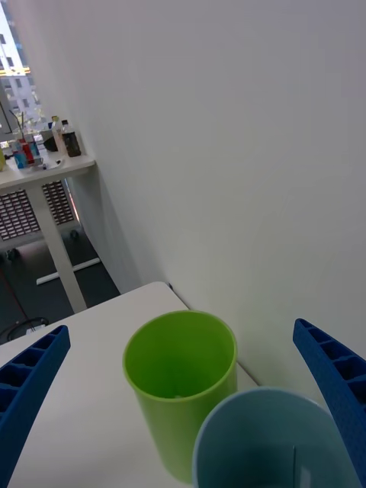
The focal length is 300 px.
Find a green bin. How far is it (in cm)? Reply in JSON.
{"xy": [175, 371], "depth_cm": 55.1}
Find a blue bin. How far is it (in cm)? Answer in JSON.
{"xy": [263, 438], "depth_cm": 37.7}
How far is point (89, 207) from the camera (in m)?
2.117
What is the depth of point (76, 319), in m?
0.879
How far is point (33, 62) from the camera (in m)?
2.252
